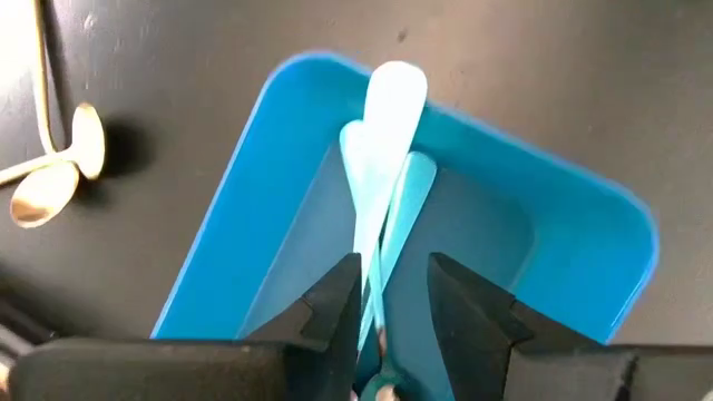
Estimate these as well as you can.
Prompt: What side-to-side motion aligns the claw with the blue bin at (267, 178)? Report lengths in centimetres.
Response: Should be 4.7 cm to the left.

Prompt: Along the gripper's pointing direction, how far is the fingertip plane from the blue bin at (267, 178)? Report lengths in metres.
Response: Roughly 0.041 m.

